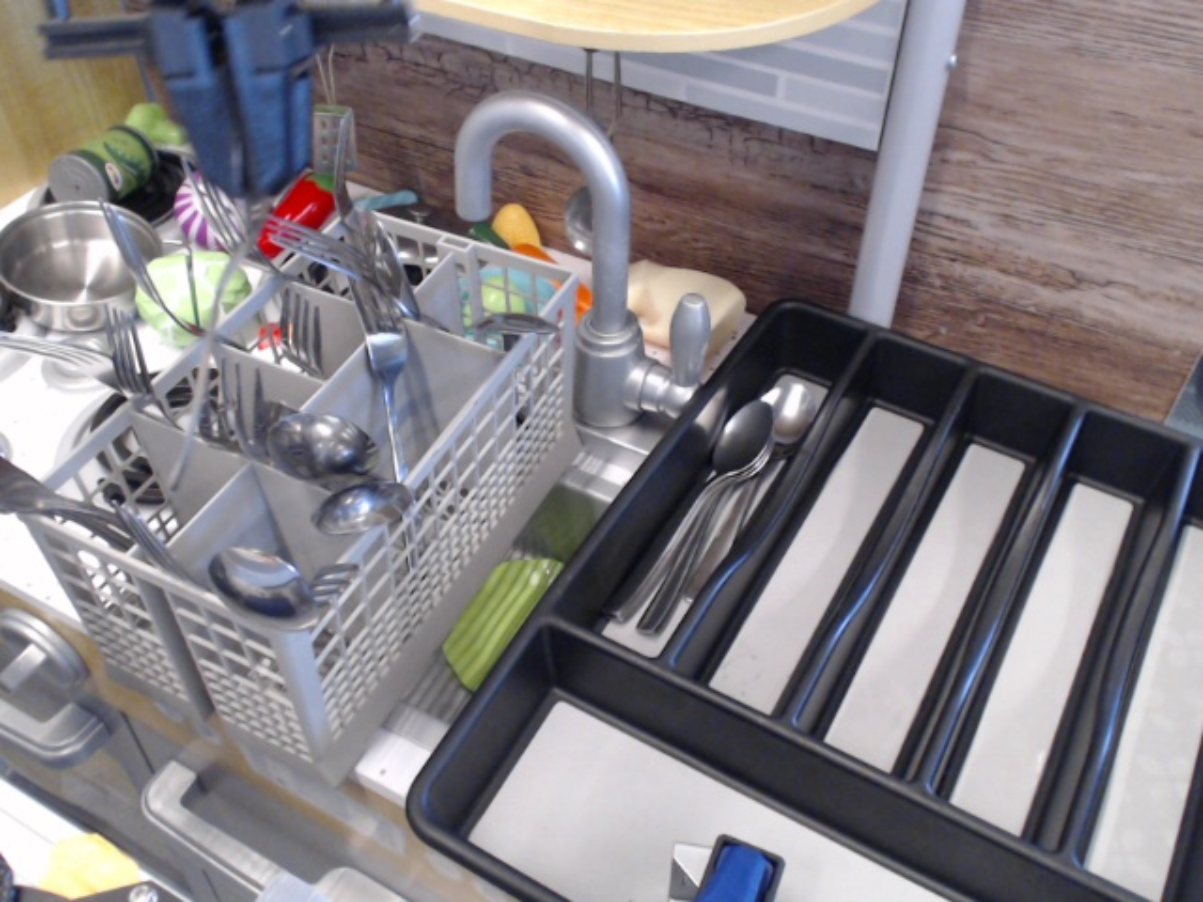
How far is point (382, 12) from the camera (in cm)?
30.3
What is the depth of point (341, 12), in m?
0.30
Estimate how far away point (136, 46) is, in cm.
30.6
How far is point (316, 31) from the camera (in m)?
0.30
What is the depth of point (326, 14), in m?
0.30
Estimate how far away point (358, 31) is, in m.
0.30
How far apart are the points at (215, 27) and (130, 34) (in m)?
0.02
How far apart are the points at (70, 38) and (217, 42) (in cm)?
3.9
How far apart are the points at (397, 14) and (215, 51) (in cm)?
5.1
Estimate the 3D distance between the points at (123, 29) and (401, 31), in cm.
7.4
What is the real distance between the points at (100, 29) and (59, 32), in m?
0.01
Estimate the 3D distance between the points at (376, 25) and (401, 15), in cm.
0.7
